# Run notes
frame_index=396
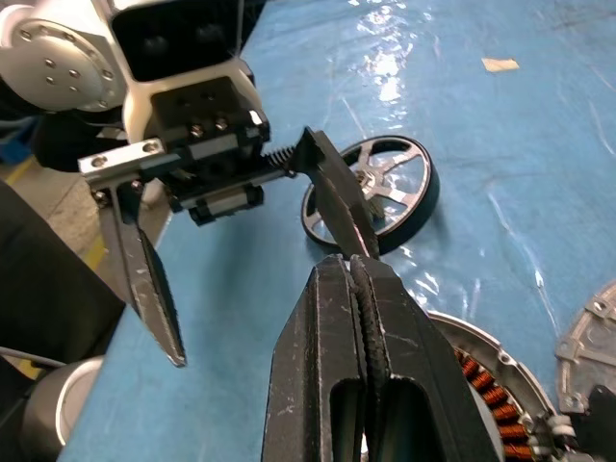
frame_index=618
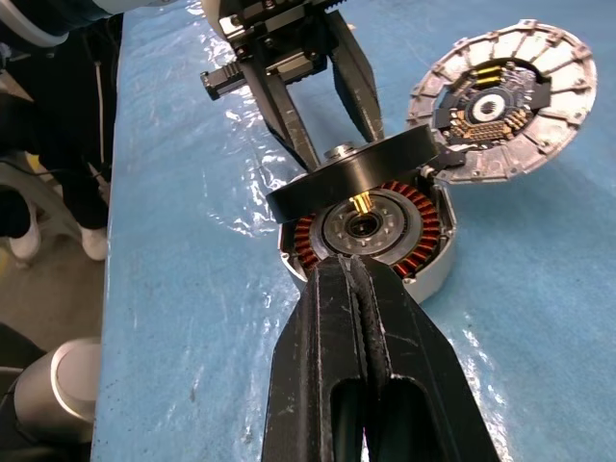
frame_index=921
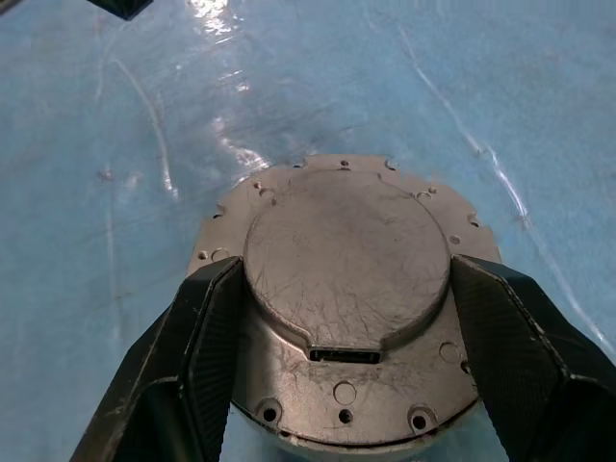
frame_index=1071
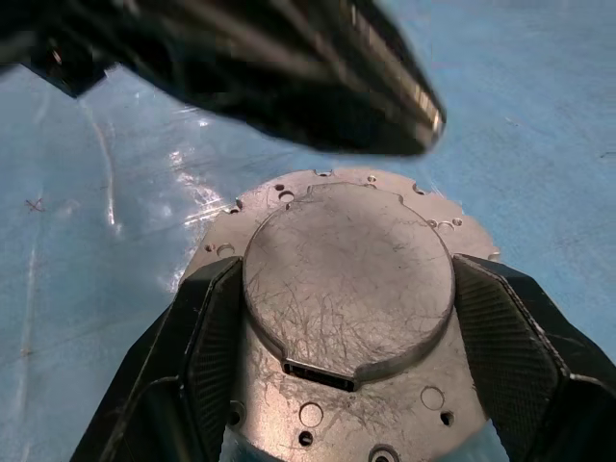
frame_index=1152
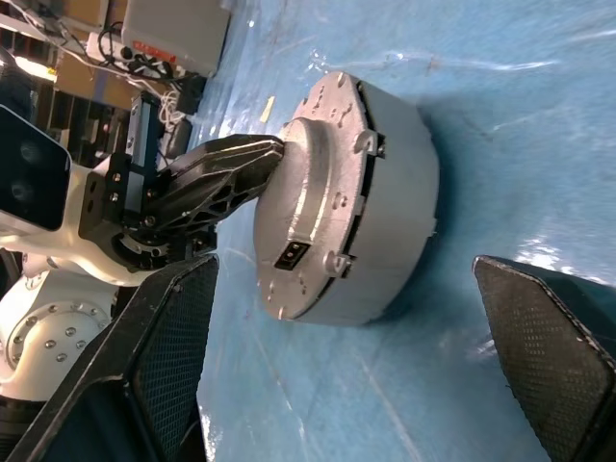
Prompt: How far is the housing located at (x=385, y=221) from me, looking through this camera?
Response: About 4.3 inches from the camera.

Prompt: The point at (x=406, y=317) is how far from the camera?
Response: Approximately 5.1 inches.

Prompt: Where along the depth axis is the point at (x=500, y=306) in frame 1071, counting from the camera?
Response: Close to 3.0 inches.

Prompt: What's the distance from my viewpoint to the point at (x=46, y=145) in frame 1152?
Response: I'd say 6.4 inches.

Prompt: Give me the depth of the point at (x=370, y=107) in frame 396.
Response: It's 12.8 inches away.

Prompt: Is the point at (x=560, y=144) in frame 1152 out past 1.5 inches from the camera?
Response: Yes.

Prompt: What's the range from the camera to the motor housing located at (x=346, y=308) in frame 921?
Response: Around 3.5 inches.

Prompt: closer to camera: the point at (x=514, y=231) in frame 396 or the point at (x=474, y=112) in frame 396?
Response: The point at (x=514, y=231) in frame 396, by the look of it.

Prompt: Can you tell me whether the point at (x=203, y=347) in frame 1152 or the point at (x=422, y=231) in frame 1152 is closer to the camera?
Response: The nearer one is the point at (x=203, y=347) in frame 1152.

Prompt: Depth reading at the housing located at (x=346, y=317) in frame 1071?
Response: The housing located at (x=346, y=317) in frame 1071 sits about 3.5 inches away.

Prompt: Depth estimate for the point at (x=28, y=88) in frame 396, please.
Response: Roughly 8.4 inches from the viewpoint.

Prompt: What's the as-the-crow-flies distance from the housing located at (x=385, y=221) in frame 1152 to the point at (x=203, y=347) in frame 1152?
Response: Just about 2.4 inches.

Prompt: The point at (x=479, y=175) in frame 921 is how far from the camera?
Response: Roughly 6.5 inches.

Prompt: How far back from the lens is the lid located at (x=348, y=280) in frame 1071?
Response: The camera is 3.7 inches from the lid located at (x=348, y=280) in frame 1071.

